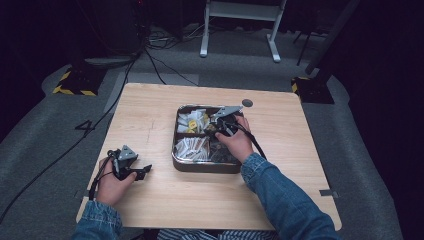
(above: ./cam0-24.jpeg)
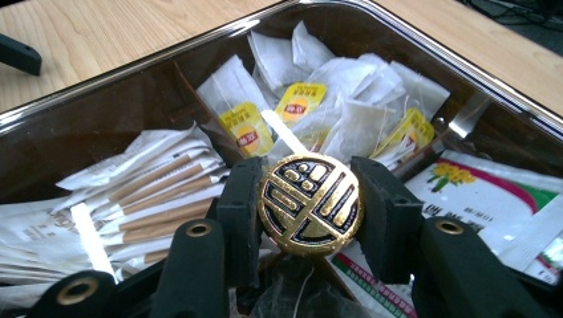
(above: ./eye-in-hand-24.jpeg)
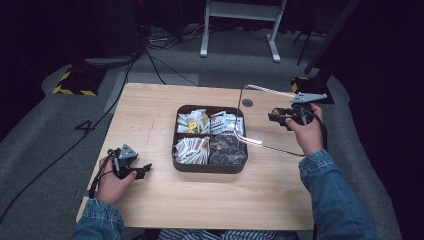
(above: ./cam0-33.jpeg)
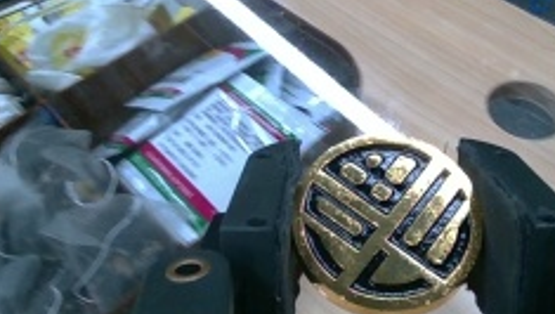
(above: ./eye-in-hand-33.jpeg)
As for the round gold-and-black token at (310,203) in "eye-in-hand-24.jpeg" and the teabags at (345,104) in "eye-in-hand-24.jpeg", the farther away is the teabags.
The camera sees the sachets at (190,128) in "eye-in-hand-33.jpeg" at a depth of 25.8 centimetres.
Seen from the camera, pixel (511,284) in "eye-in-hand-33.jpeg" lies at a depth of 7.3 centimetres.
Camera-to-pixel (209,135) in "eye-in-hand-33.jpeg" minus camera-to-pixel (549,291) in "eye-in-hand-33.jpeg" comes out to 18.4 centimetres.
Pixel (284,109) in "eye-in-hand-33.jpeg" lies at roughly 25.7 centimetres from the camera.
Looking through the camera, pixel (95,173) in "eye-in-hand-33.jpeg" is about 24.2 centimetres away.
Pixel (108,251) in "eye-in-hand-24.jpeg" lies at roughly 11.6 centimetres from the camera.
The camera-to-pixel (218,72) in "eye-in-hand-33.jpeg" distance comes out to 27.8 centimetres.
